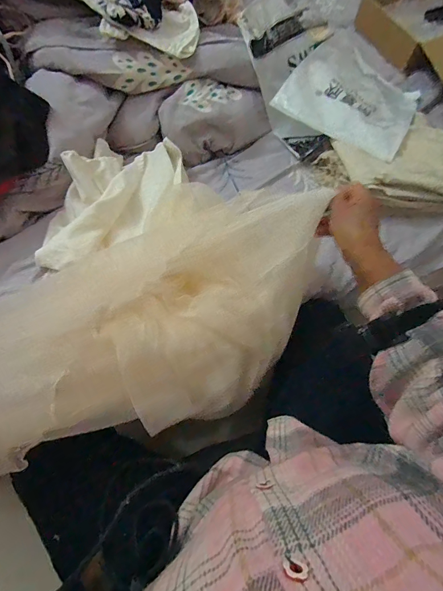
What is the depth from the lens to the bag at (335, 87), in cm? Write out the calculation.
Edge pixels: (297, 65), (410, 125)
Actual span parallel to the image plane ≈ 30.9 cm
Span in pixels = √((410 - 297)² + (125 - 65)²) = 128 px
Focal length ≈ 330 px
Depth = focal length × actual span / span in pixels = 330 × 30.9 / 128 = 79.7 cm
